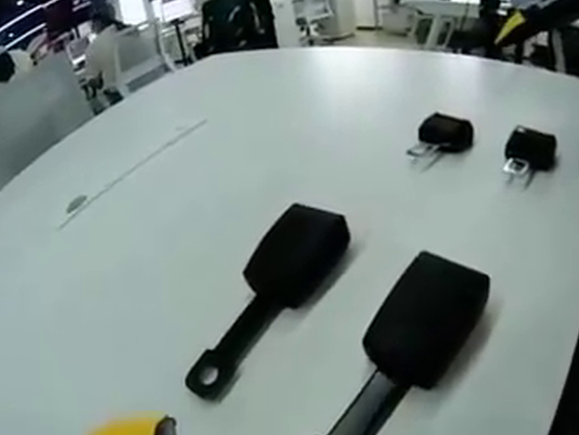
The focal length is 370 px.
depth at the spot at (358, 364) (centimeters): 20
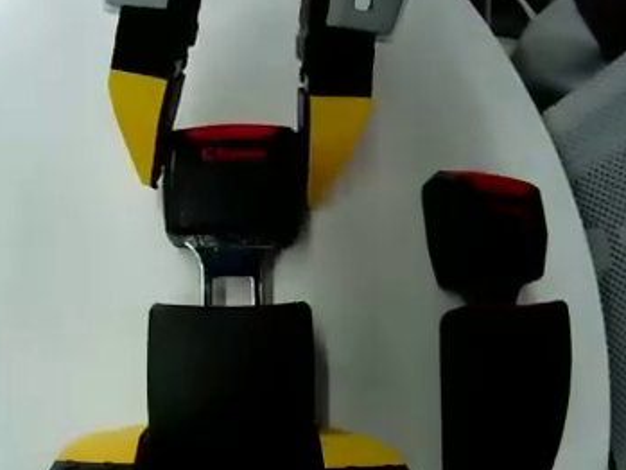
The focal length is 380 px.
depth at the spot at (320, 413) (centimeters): 13
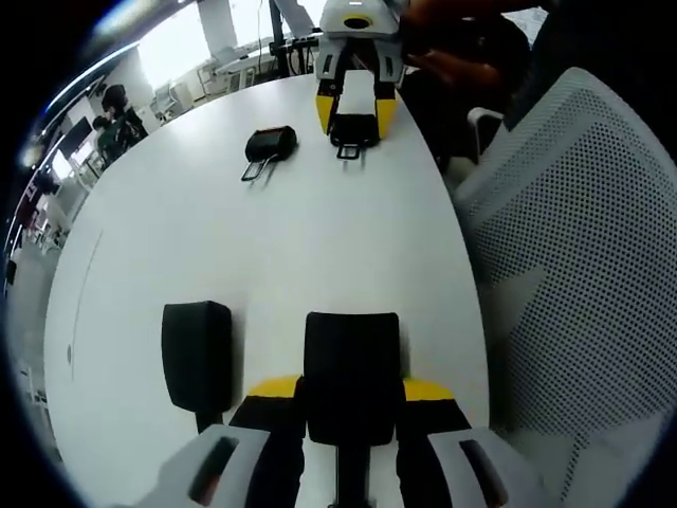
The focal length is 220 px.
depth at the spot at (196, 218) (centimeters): 19
